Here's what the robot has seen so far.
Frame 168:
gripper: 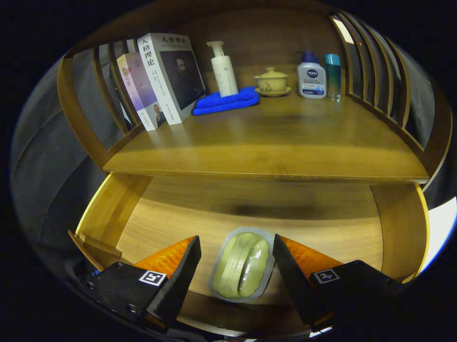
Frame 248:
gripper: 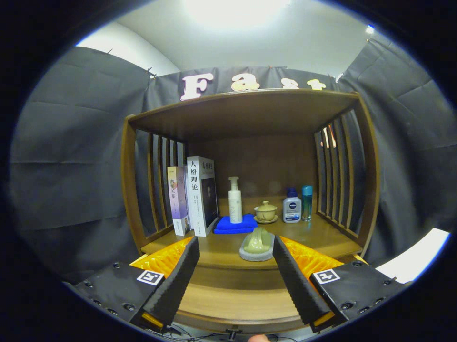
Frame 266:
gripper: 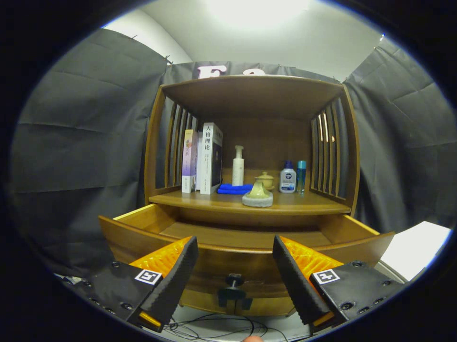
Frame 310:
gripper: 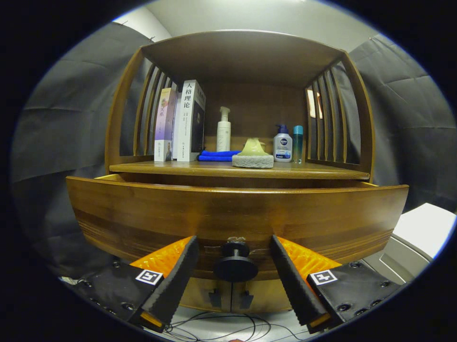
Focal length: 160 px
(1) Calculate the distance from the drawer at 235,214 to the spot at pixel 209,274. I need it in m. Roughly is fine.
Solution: 0.10 m
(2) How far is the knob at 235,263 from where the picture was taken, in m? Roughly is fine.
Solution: 0.11 m
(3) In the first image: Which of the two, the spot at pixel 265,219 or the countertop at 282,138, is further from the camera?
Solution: the spot at pixel 265,219
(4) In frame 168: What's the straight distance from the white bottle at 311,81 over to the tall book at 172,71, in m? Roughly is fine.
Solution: 0.28 m
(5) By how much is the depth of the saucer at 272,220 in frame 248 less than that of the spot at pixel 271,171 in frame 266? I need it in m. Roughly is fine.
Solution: 0.17 m
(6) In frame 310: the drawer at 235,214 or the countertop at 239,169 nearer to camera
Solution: the drawer
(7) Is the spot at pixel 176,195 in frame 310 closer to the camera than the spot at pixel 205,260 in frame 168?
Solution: yes
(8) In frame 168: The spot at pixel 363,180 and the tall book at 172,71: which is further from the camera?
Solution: the tall book at 172,71
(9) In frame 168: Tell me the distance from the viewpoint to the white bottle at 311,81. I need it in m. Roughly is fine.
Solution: 0.24 m
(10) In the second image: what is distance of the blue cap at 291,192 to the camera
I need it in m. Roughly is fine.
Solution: 0.47 m
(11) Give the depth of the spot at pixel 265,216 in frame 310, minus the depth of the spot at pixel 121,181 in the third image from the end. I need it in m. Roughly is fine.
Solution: -0.17 m
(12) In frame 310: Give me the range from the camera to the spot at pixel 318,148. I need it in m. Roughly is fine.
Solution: 0.45 m
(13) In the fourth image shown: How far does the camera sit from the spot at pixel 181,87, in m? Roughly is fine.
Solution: 0.56 m
